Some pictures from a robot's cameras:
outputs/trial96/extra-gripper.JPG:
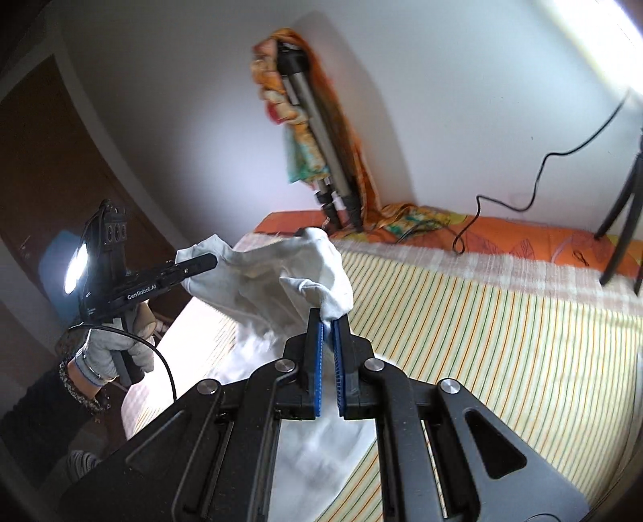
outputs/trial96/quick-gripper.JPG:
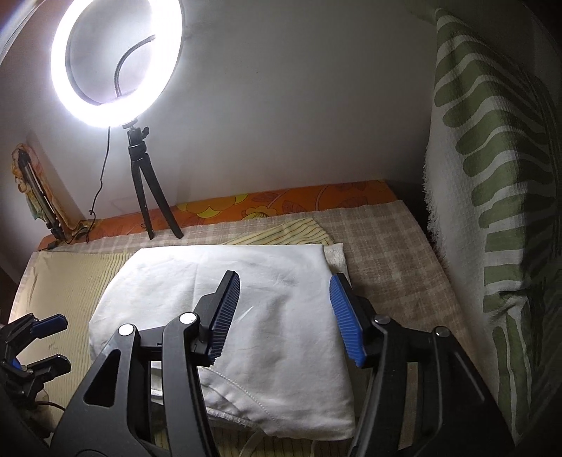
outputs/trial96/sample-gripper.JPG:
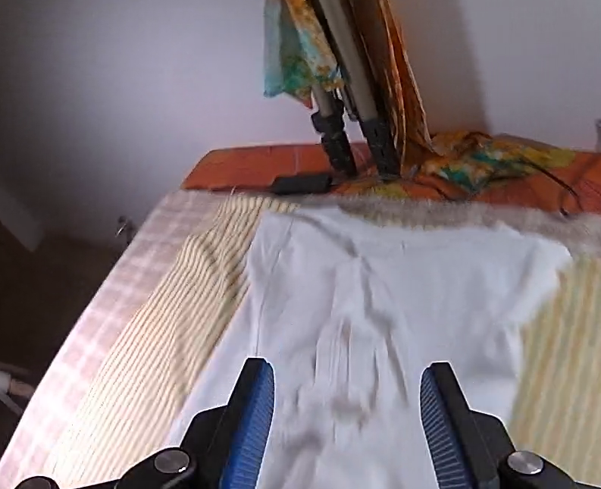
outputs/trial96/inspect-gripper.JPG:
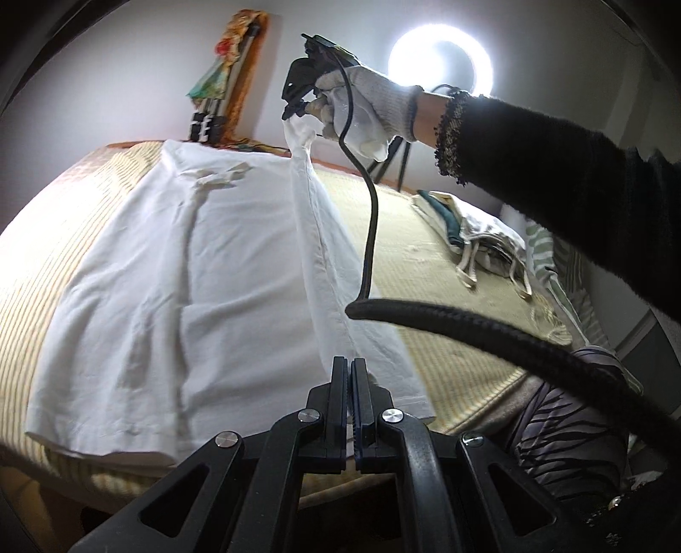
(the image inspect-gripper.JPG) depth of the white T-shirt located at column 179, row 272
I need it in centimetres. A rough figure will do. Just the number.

19

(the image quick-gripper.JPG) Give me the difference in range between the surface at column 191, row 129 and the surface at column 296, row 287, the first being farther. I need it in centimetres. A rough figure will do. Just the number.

16

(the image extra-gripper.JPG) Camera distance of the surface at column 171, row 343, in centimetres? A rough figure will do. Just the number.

46

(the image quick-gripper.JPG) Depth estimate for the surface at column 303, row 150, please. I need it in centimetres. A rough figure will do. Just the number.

39

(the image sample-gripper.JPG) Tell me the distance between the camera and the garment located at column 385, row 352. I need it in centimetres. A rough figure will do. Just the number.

33

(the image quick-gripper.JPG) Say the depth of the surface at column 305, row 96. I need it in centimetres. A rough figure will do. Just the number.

32

